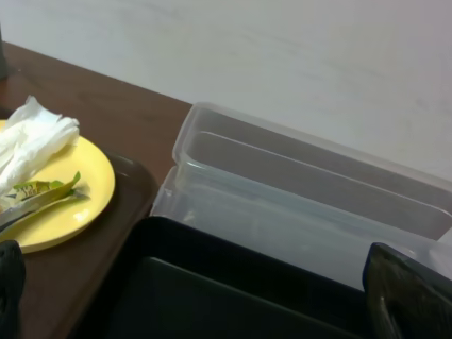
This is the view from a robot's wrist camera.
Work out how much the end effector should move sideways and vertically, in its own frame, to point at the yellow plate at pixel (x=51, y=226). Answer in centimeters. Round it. 12 left; 12 down
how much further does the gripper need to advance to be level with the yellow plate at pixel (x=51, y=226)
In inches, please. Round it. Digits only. 7
